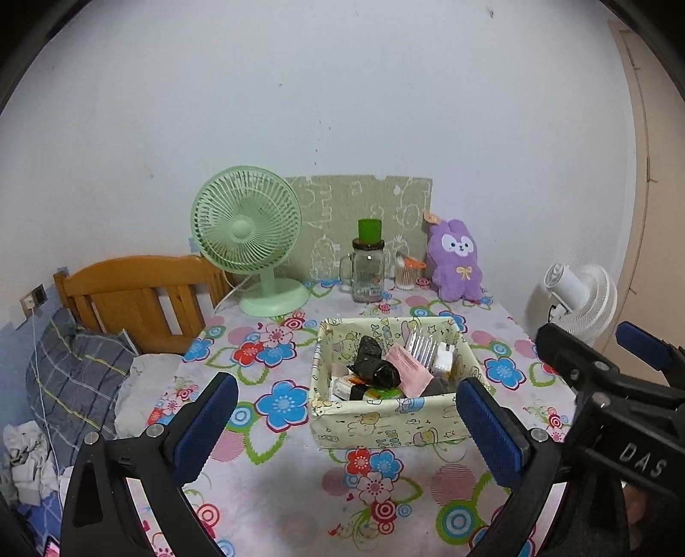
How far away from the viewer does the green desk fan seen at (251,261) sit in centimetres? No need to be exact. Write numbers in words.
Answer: forty-eight centimetres
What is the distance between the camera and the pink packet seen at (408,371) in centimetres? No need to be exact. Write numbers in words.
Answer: thirty-one centimetres
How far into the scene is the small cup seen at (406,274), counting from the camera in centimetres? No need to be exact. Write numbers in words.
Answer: sixty-five centimetres
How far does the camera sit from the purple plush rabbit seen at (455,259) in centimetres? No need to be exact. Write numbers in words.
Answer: sixty centimetres
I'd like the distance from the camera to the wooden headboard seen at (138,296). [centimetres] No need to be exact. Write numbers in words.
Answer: sixty-nine centimetres
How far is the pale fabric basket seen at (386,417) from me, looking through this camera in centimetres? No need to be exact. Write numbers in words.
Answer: twenty-five centimetres
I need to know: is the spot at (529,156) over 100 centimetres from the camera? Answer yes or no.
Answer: no
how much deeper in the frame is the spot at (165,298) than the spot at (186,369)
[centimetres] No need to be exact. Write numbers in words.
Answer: thirty-two centimetres
